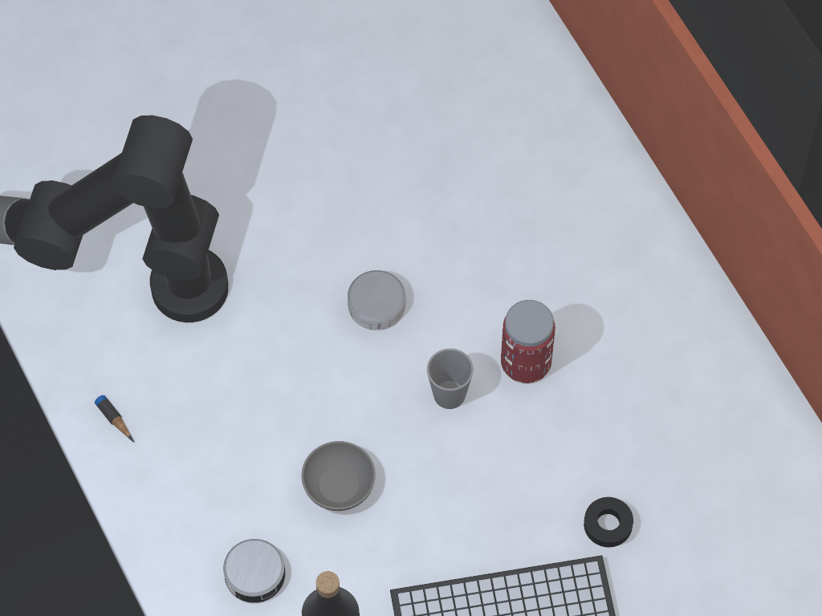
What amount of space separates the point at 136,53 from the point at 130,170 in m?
0.60

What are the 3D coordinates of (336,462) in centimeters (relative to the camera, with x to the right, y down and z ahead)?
(-10.6, 22.0, 368.5)

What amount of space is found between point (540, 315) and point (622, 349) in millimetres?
185

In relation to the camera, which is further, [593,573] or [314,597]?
[593,573]

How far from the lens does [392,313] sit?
375.9 centimetres

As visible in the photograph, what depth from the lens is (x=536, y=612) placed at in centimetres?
357.3

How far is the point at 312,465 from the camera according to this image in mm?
3670

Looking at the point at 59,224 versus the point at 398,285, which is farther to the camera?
the point at 398,285

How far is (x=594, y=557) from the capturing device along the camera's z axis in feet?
11.85

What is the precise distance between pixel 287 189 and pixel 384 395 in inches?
14.65

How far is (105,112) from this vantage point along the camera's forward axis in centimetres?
395.3

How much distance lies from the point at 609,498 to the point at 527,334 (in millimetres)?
260

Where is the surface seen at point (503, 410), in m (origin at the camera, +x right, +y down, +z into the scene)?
(0.134, 0.148, 3.728)

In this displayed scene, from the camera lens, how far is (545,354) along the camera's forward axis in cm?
367.2

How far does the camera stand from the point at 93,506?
366.4 centimetres

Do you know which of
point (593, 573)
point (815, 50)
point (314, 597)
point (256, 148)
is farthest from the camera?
point (815, 50)

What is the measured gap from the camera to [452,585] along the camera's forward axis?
359.0 cm
